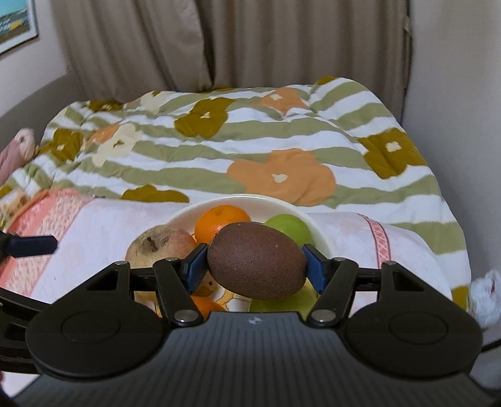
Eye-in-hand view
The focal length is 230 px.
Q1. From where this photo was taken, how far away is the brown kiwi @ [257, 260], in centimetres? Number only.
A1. 11.3

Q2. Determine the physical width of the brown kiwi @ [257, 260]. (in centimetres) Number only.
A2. 5.5

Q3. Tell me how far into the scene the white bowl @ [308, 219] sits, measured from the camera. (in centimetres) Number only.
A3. 21.8

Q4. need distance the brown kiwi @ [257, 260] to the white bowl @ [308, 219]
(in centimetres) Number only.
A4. 11.7

